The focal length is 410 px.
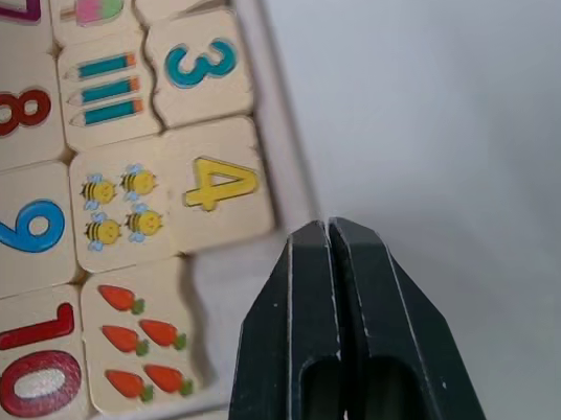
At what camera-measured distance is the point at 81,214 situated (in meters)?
0.11

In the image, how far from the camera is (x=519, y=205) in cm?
10.8

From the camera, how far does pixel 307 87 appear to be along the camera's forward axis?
12.0cm

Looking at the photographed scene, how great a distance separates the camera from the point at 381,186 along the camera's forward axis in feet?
0.37

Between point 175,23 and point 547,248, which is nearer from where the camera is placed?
point 547,248

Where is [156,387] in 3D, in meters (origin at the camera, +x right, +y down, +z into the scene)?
(-0.031, 0.045, 0.103)

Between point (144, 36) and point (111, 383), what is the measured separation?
101 mm

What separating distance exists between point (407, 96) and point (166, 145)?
0.234 ft

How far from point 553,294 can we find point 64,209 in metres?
0.13

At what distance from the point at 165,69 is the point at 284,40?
0.04 meters

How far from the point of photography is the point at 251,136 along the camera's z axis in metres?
0.12

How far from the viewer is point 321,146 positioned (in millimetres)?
116

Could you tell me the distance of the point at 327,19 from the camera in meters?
0.12

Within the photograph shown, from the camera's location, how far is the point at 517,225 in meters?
0.11

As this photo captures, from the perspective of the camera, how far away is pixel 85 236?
0.11 m

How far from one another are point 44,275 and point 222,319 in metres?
0.05

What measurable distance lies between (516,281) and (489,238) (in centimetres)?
1.3

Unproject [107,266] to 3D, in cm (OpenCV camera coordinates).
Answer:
(-4.7, 1.5, 10.9)

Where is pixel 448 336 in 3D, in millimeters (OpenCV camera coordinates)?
(27, 20, 65)
